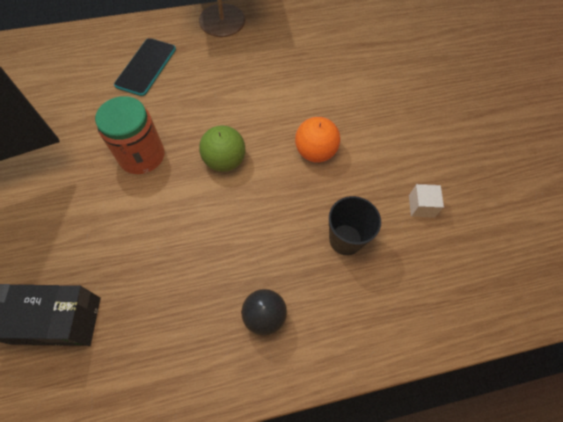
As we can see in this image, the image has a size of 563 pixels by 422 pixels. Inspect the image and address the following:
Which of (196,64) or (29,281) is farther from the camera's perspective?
(196,64)

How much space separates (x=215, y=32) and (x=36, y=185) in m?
0.473

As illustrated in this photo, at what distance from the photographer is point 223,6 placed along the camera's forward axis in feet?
2.932

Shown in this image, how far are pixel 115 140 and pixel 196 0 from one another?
191.0 cm

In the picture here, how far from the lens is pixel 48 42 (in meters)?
0.845

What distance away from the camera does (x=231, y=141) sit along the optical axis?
0.662 meters

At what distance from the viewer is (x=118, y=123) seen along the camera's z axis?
61.5cm

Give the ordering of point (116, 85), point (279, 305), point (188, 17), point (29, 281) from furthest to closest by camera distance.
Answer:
point (188, 17), point (116, 85), point (29, 281), point (279, 305)

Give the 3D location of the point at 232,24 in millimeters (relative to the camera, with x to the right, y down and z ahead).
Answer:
(-107, -409, 870)

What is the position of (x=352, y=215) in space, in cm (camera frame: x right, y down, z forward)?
(11.5, 0.8, 64.6)

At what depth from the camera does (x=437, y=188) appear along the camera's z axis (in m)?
0.664

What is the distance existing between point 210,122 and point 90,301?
382mm

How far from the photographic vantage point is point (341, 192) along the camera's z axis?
0.703 meters

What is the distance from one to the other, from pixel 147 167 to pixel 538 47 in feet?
2.830

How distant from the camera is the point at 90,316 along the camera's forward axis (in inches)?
22.79

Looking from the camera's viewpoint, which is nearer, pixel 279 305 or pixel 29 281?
pixel 279 305

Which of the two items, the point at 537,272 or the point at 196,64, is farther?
the point at 196,64

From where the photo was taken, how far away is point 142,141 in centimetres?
63.9

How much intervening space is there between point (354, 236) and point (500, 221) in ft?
0.846

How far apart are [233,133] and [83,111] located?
0.324 meters

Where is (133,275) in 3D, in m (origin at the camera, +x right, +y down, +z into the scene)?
(-0.235, 0.102, 0.631)

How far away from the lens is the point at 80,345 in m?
0.582

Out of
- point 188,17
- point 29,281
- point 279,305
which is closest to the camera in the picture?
point 279,305
